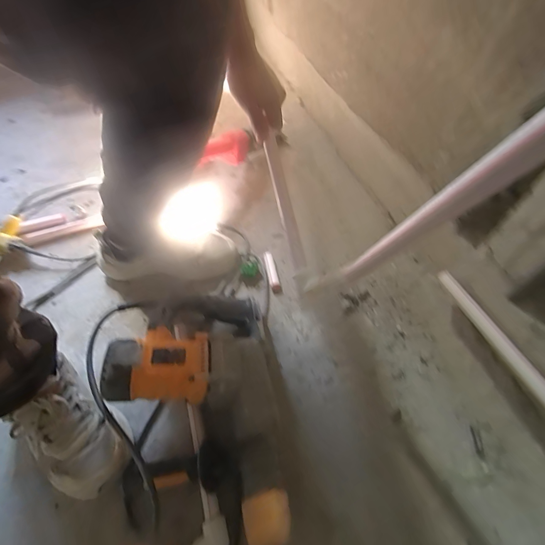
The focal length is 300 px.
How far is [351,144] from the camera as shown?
702 millimetres

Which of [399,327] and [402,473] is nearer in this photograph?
[402,473]

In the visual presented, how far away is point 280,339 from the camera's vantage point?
0.560 meters

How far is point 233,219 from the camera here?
76.0 cm

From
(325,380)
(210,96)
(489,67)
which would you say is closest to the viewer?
(489,67)

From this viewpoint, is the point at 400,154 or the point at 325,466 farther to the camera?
the point at 400,154

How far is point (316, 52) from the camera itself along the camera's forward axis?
0.722 metres

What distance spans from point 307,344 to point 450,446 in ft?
0.826

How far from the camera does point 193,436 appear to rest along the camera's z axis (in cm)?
46.0

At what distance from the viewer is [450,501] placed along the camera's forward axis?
0.404 meters

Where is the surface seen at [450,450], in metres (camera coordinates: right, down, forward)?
(0.252, 0.252, 0.431)

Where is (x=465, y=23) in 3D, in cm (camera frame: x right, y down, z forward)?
(22.0, -28.3, 34.6)

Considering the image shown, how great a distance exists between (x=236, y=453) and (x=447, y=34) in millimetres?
588

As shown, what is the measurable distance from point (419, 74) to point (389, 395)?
48.2 cm

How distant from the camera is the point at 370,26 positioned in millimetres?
503

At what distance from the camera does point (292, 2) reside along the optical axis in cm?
79.4

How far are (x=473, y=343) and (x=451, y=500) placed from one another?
21.7cm

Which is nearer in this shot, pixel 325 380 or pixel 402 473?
pixel 402 473

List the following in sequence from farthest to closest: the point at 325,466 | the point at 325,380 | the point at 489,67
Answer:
the point at 325,380, the point at 325,466, the point at 489,67

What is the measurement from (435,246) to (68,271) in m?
0.754

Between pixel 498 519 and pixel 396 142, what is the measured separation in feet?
1.844

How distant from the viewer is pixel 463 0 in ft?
1.115

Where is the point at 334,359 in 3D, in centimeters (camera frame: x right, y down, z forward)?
(10.8, 15.1, 52.7)
